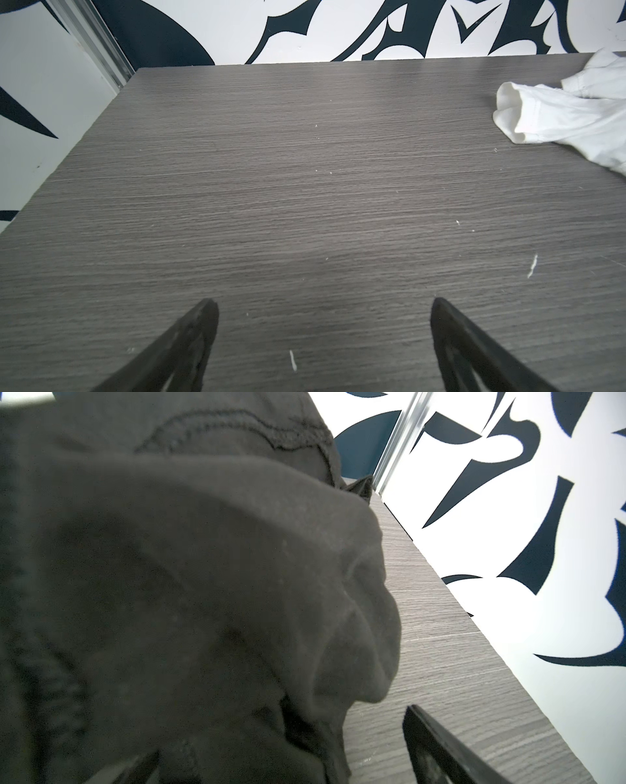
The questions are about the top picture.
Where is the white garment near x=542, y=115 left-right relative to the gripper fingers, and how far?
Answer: 251 mm to the right
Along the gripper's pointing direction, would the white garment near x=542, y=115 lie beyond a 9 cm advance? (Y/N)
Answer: Y
